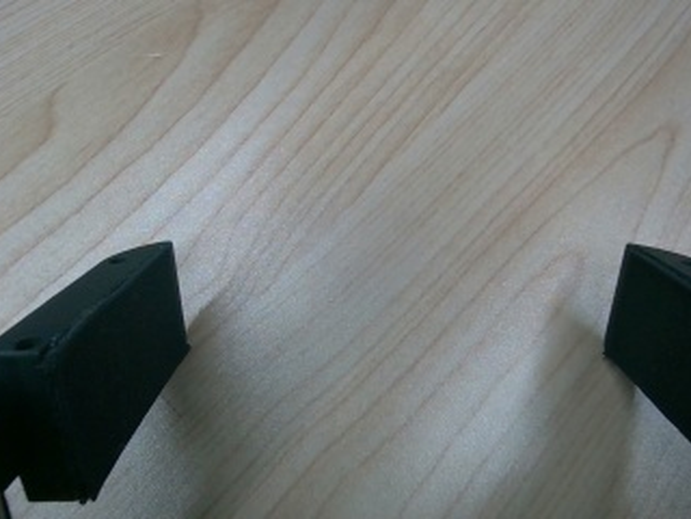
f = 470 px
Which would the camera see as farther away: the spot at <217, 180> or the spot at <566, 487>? Looks like the spot at <217, 180>.
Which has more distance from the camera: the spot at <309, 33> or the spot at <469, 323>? The spot at <309, 33>, by depth.
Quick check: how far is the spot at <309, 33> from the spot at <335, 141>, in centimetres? About 4.0 cm apart.
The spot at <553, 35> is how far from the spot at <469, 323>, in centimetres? Approximately 9.4 cm.
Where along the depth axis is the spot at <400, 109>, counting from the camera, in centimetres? Looks like 12.5 cm.
